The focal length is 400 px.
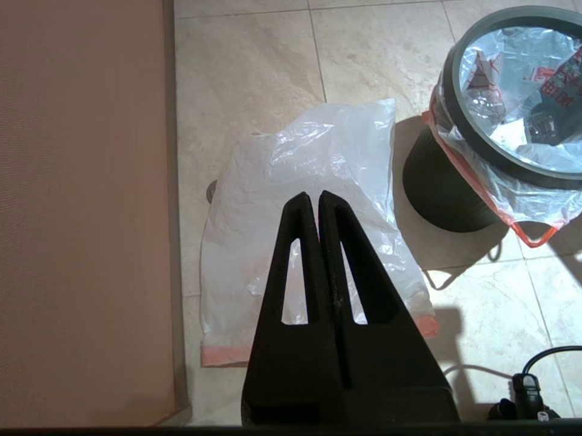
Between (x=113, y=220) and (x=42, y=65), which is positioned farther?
(x=113, y=220)

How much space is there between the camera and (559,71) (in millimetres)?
571

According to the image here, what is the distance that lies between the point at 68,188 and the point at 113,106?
0.497 ft

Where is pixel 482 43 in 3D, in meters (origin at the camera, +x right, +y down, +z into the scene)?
(0.250, -0.229, 0.528)

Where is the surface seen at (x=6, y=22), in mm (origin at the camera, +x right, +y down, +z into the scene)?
(-188, -130, 256)

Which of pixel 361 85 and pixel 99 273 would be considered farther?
pixel 361 85

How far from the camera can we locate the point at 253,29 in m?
0.87

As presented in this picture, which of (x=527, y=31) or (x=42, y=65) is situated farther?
(x=527, y=31)

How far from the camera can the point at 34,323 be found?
0.26 m

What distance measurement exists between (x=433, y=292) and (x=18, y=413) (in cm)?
60.7

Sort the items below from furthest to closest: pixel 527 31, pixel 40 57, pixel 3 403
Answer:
pixel 527 31 → pixel 40 57 → pixel 3 403

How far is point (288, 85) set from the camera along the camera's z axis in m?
0.82

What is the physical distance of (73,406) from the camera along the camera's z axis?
30.0 cm

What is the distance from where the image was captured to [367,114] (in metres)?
0.65

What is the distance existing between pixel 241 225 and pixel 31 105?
334mm

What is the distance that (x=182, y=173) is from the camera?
0.71 m

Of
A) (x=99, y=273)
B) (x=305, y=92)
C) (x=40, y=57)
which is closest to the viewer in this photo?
(x=40, y=57)

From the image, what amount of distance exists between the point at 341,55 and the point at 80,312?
746mm

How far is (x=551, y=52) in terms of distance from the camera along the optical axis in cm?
56.0

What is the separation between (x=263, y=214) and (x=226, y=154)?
0.24m

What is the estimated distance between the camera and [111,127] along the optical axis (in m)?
0.41

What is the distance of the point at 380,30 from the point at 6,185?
851mm

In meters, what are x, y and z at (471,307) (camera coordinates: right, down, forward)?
(0.305, 0.153, 0.679)
